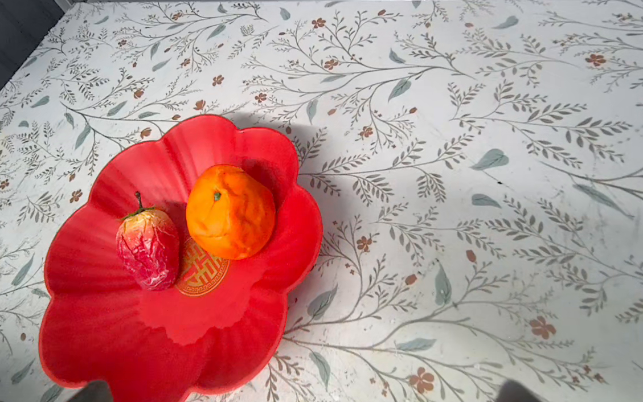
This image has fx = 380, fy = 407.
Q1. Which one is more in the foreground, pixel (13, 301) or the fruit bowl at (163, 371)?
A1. The fruit bowl at (163, 371)

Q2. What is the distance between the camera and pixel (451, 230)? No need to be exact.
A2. Approx. 32 centimetres

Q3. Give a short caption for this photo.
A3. Two fruits in a red flower-shaped dish

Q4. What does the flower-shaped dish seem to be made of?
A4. It seems to be made of plastic.

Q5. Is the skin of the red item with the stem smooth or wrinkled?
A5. Its skin is wrinkled.

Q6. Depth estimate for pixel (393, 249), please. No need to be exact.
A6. Approx. 33 centimetres

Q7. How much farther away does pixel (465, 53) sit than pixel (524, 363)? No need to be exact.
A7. Approx. 14 centimetres

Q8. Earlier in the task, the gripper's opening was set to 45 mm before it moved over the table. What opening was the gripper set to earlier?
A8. The gripper was set to an opening of 45 mm.

